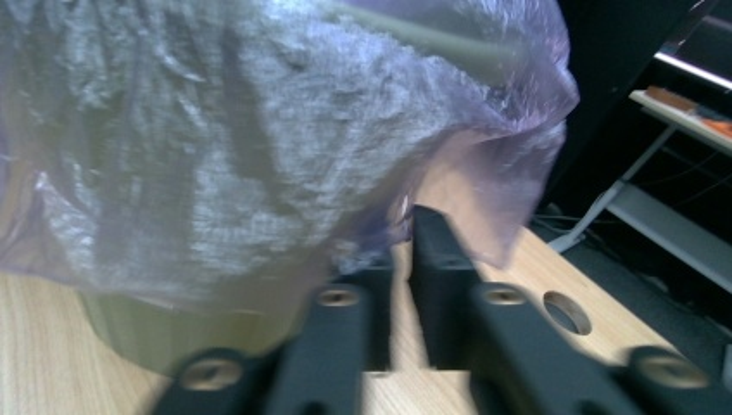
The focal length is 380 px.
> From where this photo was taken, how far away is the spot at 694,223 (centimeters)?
151.3
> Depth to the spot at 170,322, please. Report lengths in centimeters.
16.7
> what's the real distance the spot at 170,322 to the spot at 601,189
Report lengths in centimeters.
193.1
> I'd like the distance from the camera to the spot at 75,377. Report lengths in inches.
7.1
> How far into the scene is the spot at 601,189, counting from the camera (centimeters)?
170.1
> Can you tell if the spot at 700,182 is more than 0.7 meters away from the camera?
yes
